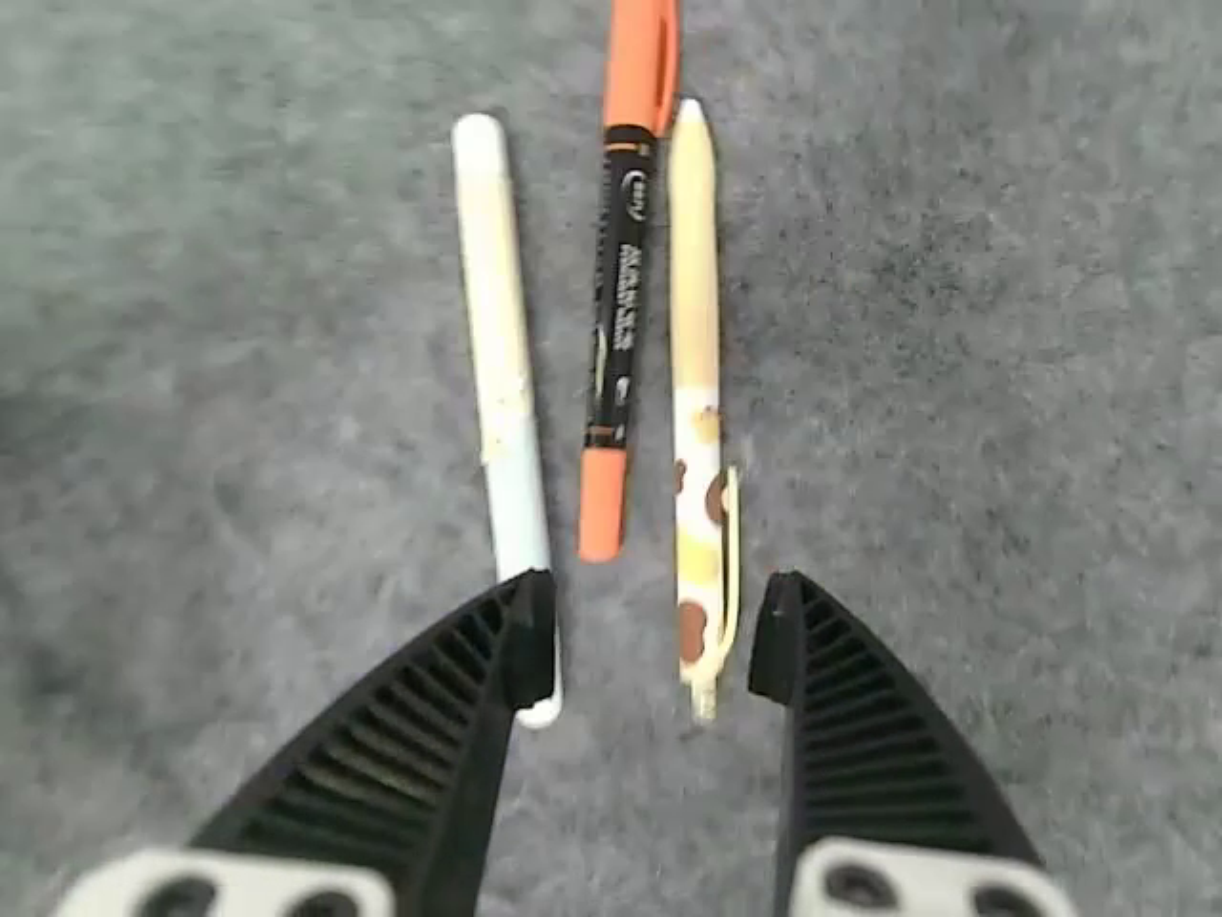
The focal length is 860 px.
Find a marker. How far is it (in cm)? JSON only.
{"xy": [621, 287], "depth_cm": 21.4}
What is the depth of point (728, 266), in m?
0.221
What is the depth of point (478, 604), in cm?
11.7
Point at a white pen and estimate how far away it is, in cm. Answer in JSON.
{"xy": [501, 383], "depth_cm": 21.1}
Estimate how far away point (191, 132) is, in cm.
22.5
